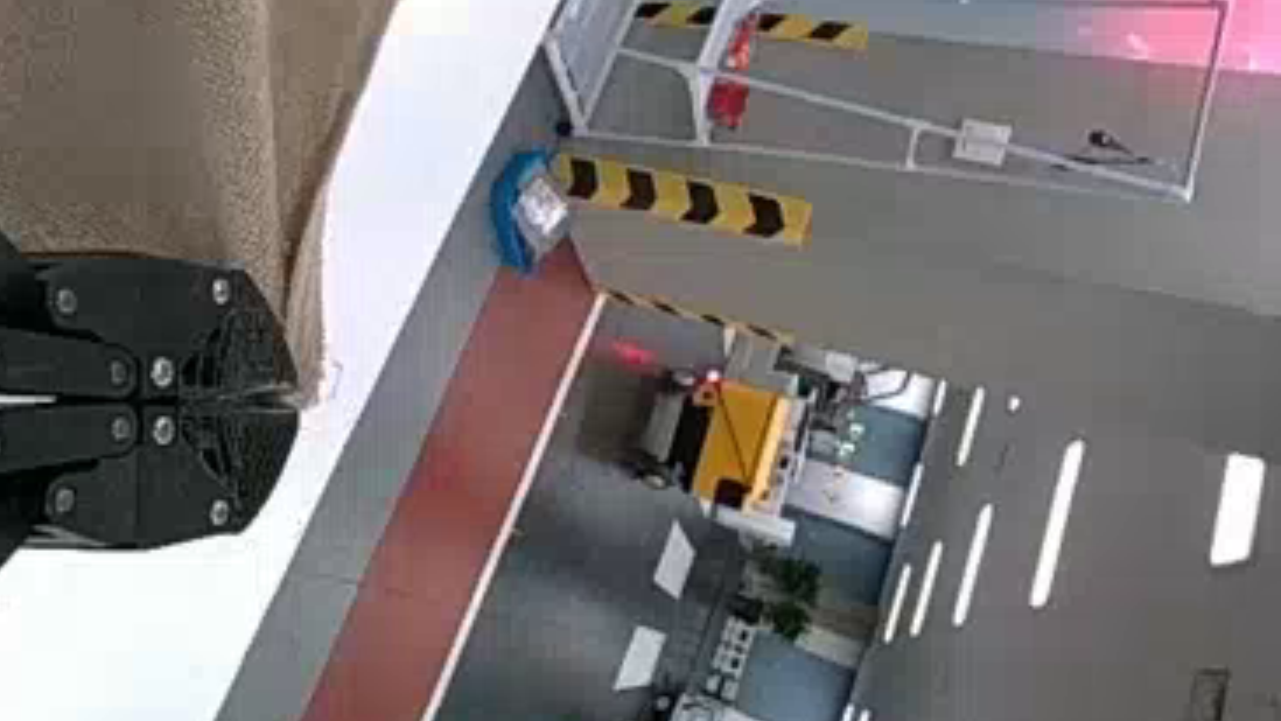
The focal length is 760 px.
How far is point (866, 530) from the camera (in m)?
14.044
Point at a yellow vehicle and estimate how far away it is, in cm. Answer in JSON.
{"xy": [715, 425], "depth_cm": 454.3}
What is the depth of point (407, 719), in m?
2.729
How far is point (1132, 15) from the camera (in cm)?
195.0
